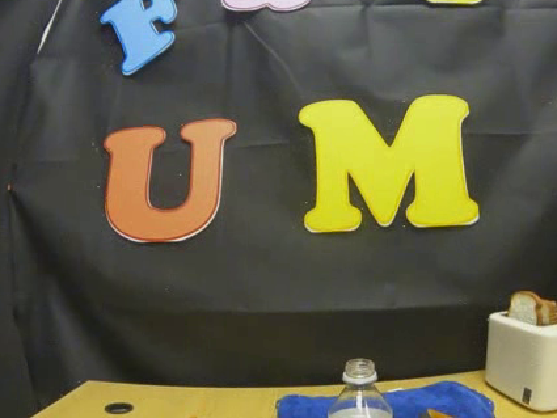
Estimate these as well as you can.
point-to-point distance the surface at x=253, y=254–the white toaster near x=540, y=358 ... 53 centimetres
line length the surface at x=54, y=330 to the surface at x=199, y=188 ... 48 centimetres
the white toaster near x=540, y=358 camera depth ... 48 centimetres
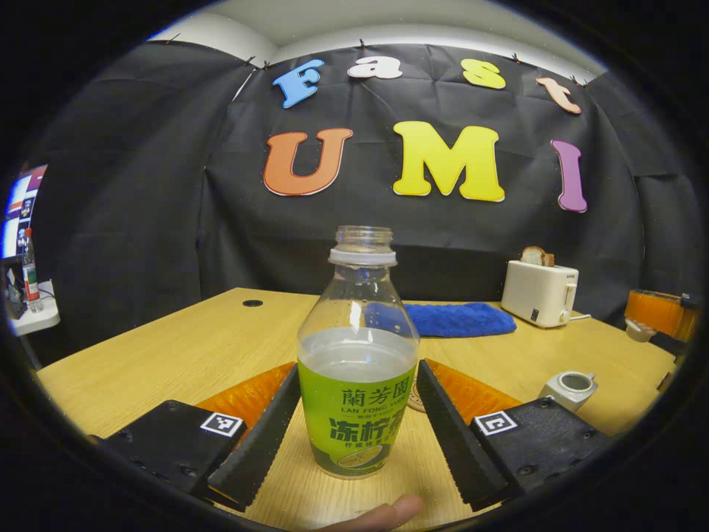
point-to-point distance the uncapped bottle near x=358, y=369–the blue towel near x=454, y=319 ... 39 centimetres
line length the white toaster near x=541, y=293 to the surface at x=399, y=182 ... 49 centimetres
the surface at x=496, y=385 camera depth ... 22 centimetres
